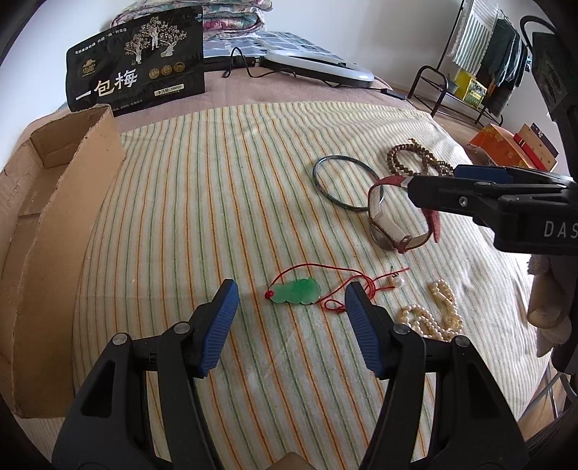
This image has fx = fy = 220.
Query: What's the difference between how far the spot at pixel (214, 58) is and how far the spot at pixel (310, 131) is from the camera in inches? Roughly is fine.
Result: 4
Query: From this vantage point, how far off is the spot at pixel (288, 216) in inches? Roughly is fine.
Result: 7
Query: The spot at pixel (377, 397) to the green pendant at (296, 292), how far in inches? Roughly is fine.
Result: 3
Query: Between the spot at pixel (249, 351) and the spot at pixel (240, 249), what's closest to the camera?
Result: spot at pixel (249, 351)
